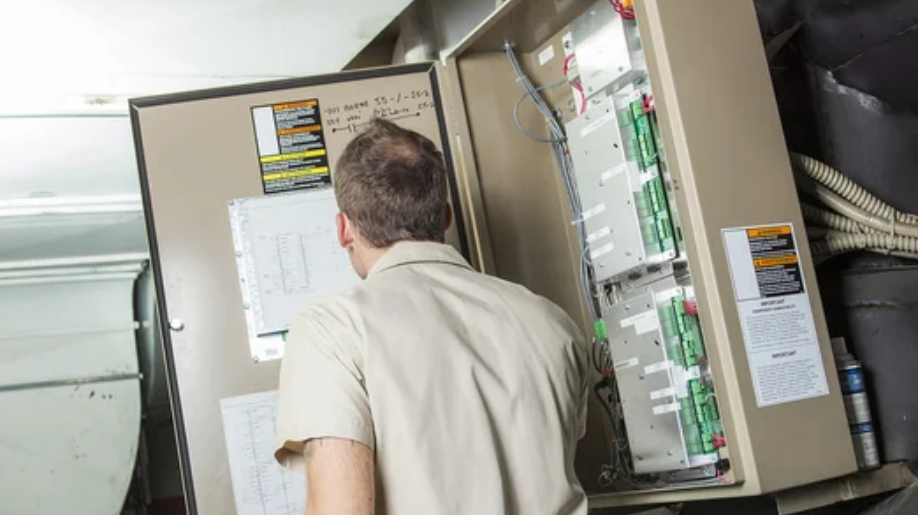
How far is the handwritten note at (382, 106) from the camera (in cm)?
240.4
